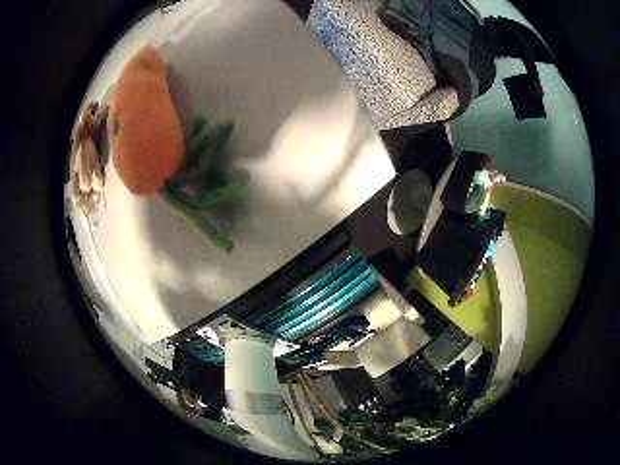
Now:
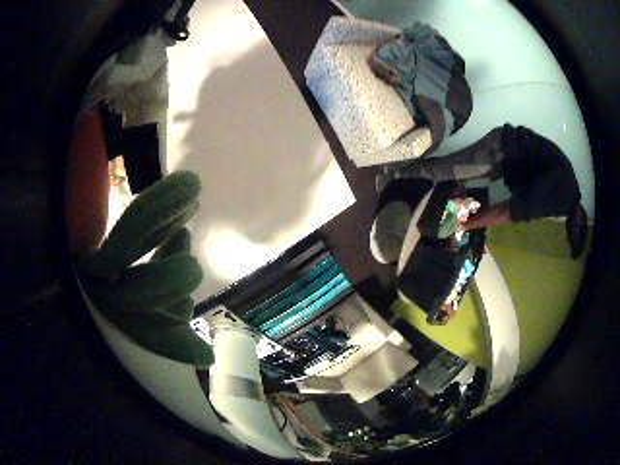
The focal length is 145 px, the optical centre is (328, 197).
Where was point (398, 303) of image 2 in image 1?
[413, 275]
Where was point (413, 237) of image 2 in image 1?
[437, 209]
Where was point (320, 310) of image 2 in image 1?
[341, 309]
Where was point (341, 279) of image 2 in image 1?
[368, 275]
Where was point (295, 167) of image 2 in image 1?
[301, 125]
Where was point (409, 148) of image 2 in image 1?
[434, 109]
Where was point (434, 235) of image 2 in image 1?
[461, 208]
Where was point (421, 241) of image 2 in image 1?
[444, 214]
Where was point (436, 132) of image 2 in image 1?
[463, 94]
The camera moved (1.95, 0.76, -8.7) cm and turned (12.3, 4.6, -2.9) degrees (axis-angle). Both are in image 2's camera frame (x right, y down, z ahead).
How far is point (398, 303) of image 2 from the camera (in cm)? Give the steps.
In image 1: (413, 275)
Lens distortion: too large to triangulate
Depth ≈ 153.0 cm
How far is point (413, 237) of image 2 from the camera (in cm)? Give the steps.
In image 1: (437, 209)
Lens distortion: too large to triangulate
Depth ≈ 77.6 cm
